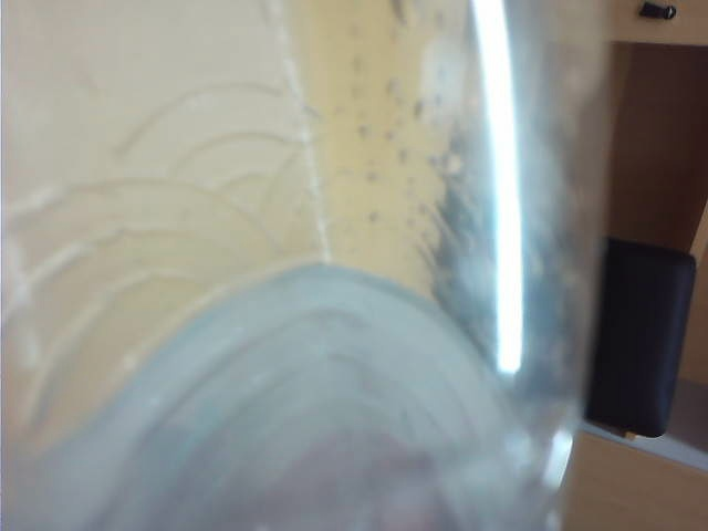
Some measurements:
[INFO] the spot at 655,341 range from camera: 1.022 m
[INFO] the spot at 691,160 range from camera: 1.398 m
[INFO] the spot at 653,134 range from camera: 1.415 m
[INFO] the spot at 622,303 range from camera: 1.073 m
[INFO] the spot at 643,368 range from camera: 1.009 m
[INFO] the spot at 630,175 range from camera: 1.480 m
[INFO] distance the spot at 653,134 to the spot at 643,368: 0.746 m
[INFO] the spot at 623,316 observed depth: 1.061 m
